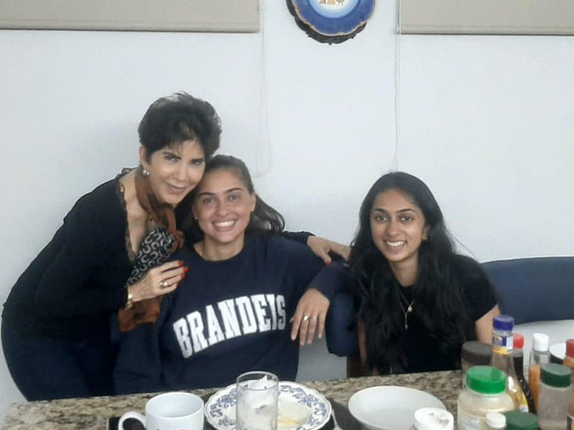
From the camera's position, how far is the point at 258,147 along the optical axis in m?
1.54

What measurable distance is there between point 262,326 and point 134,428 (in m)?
0.50

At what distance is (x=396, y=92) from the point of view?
159 centimetres

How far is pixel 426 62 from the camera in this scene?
62.8 inches

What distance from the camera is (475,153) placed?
166 cm

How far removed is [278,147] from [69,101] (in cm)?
49

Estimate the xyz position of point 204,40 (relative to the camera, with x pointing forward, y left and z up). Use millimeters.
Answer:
(1481, 190, 403)

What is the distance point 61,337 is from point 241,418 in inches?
27.1

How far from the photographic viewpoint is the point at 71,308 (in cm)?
143

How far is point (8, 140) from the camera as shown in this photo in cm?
143

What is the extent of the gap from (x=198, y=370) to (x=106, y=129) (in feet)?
1.93

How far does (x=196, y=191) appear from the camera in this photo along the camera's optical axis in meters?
1.44

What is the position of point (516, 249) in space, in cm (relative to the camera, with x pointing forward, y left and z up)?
(173, -61, -9)

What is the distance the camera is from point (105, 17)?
142cm

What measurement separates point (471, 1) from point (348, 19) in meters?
0.32

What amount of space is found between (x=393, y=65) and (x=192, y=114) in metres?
0.51

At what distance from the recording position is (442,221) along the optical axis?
61.6 inches

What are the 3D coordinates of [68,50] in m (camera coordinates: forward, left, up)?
(1.43, 0.49, 0.37)
